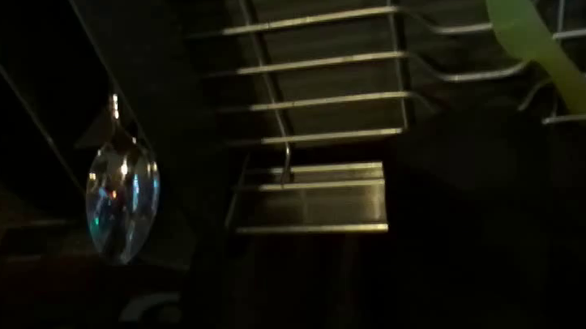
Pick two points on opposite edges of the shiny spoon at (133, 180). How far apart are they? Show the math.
Real span ≈ 3.8 cm
Endpoints: (88, 175), (159, 184)
Span in pixels = √((159 - 88)² + (184 - 175)²) = 72 px
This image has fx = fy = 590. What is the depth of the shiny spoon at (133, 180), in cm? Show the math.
Distance = focal length × real span / span in pixels = 590 × 3.8 / 72 = 31.1 cm
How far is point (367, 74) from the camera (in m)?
0.377
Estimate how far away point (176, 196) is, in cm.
33.3
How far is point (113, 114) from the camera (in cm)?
31.4
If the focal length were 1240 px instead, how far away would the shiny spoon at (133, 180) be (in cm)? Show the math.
Distance = focal length × real span / span in pixels = 1240 × 3.8 / 72 = 65.4 cm
